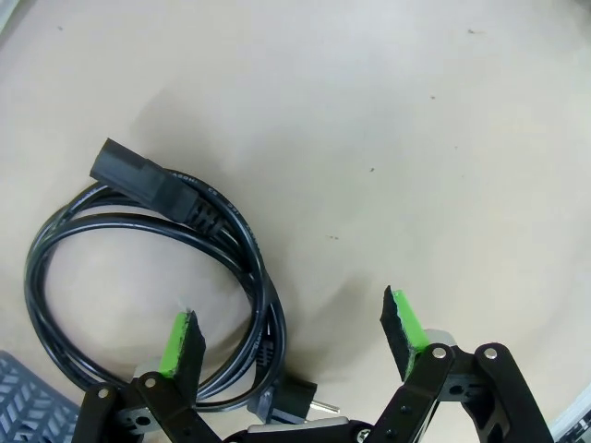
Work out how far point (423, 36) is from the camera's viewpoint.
around 13.2 cm
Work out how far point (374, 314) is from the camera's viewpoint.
around 17.9 cm
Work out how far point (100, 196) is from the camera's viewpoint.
around 13.8 cm
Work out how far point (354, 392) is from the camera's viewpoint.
around 20.0 cm
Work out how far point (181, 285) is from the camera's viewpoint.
around 16.6 cm
